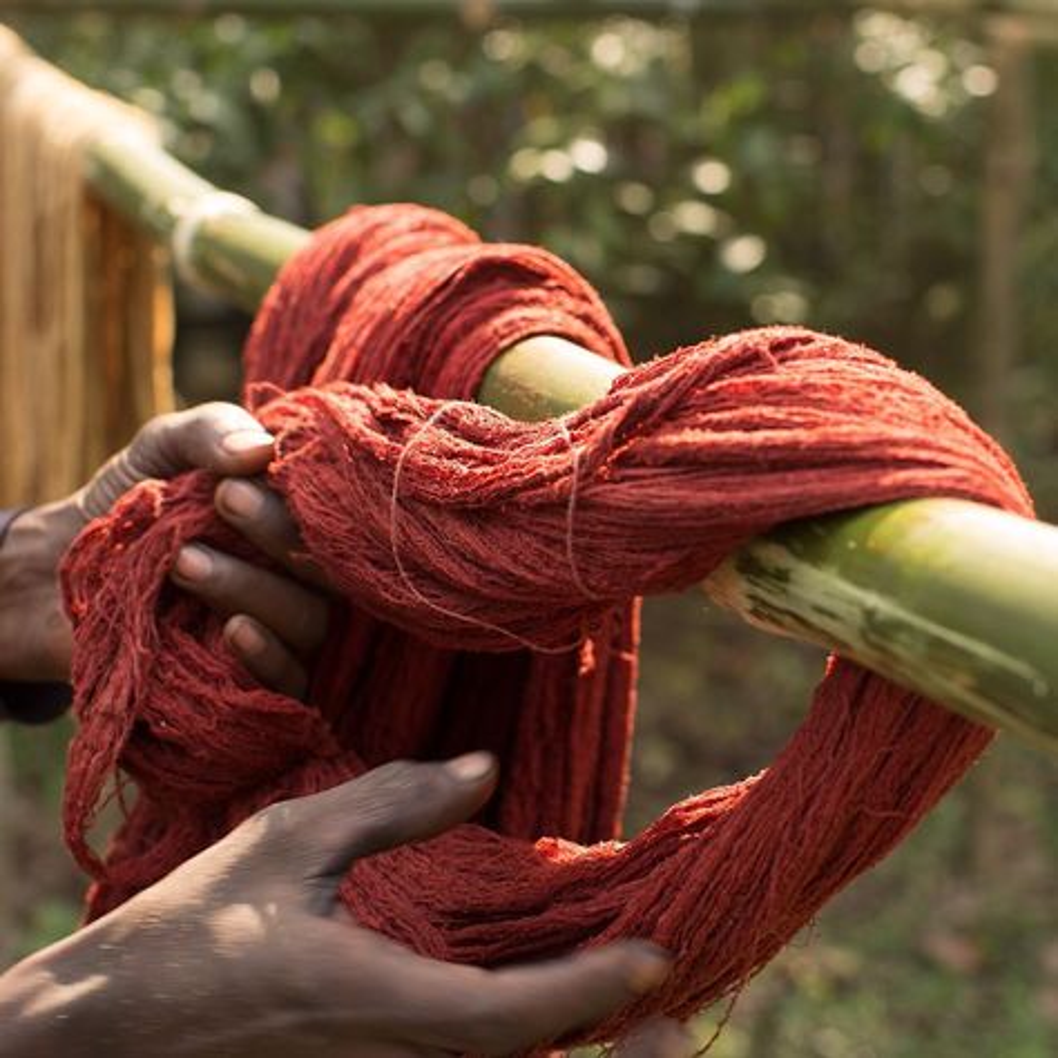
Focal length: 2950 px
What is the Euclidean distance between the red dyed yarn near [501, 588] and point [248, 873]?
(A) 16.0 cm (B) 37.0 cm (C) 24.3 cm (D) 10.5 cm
(D)
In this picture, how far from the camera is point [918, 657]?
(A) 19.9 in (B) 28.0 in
(B)
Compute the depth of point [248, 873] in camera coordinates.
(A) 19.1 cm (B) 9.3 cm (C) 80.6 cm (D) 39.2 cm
(C)
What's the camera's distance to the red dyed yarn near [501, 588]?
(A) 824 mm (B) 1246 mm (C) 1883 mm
(A)
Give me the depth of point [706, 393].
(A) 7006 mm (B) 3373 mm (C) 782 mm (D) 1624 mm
(C)
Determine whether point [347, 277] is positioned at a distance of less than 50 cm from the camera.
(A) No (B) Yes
(A)
